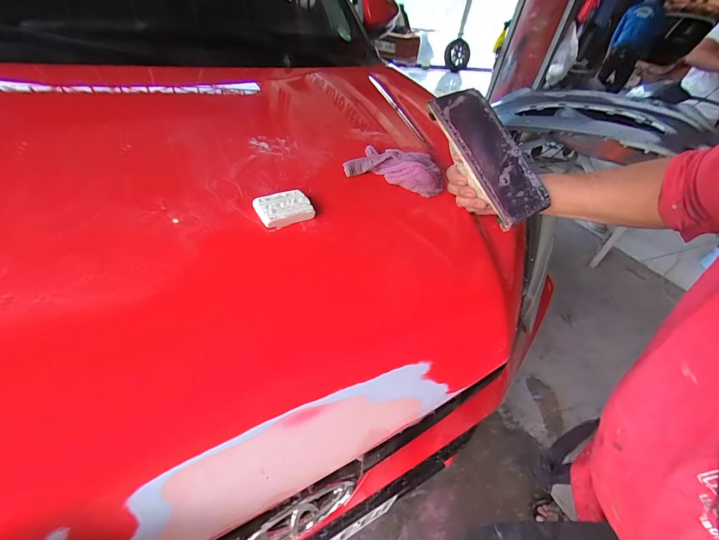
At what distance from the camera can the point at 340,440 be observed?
1.148 ft

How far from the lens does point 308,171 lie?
513 mm

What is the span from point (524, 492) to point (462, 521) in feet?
0.817

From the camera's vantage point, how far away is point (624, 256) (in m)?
2.084

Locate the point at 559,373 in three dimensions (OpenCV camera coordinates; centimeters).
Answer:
(89.2, 46.0, 144.4)

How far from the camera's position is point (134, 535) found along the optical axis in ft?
0.888

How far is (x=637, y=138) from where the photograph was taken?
158.5 cm

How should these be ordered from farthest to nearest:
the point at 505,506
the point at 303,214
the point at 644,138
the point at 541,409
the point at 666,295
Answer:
1. the point at 666,295
2. the point at 644,138
3. the point at 541,409
4. the point at 505,506
5. the point at 303,214

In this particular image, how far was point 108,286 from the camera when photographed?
336mm

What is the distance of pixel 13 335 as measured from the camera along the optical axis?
293mm

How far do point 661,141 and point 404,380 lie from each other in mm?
1972

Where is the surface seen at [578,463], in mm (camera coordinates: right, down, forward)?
(314, 277, 463)

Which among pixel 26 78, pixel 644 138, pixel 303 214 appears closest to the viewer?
pixel 303 214

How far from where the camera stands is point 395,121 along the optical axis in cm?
120.5

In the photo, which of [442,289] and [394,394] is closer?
[394,394]

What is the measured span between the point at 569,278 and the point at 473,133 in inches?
70.83

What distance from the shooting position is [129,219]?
15.33 inches

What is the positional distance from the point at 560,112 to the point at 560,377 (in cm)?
141.2

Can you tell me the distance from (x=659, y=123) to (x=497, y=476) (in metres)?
1.782

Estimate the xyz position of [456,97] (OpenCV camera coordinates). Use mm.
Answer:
(152, -271, 506)

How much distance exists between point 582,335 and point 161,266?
1.856 metres

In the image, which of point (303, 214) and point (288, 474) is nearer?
point (288, 474)

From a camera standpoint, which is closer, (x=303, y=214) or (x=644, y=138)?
(x=303, y=214)
